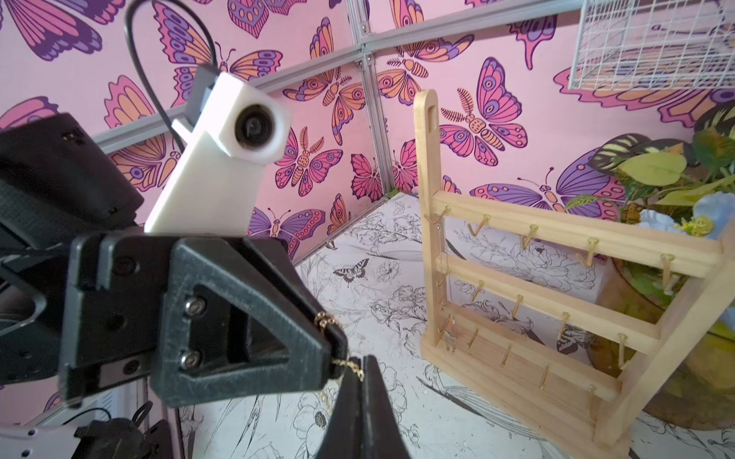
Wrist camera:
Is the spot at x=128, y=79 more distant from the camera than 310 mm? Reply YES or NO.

YES.

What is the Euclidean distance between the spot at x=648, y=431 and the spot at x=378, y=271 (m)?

0.433 m.

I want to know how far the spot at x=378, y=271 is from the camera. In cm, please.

59.2 cm.

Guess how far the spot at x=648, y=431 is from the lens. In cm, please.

30.1 cm.

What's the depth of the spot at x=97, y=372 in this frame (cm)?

10.1 cm.

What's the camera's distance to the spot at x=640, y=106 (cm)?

37.7 cm.

